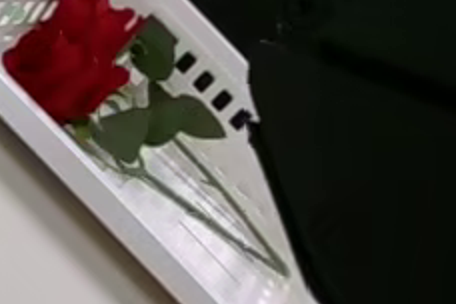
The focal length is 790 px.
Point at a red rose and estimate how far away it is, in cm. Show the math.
Location: (73, 63)
Endpoints: (48, 18), (118, 88)
Span in the image = sqrt((118 - 48)**2 + (88 - 18)**2) = 99 px
Real span ~ 7.5 cm
Distance = focal length * real span / span in the image = 790 * 7.5 / 99 = 59.8 cm
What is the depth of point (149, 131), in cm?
62.2
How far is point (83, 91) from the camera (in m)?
0.552
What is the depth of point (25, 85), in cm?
55.1
